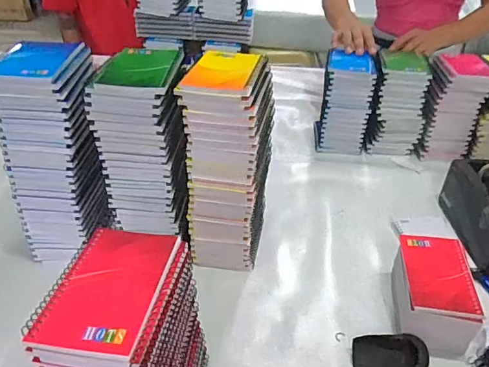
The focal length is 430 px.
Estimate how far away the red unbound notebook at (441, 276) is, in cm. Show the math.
Endpoints: (442, 237), (442, 312)
Physical span ≈ 9.5 cm
Apparent span = 312 - 237 = 75 px
Distance from the camera = focal length · physical span / apparent span = 430 · 9.5 / 75 = 54.5 cm
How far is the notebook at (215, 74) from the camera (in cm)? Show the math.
Endpoints: (174, 90), (266, 60)
Physical span ≈ 12.4 cm
Apparent span = √((266 - 174)² + (90 - 60)²) = 97 px
Distance from the camera = focal length · physical span / apparent span = 430 · 12.4 / 97 = 55.0 cm
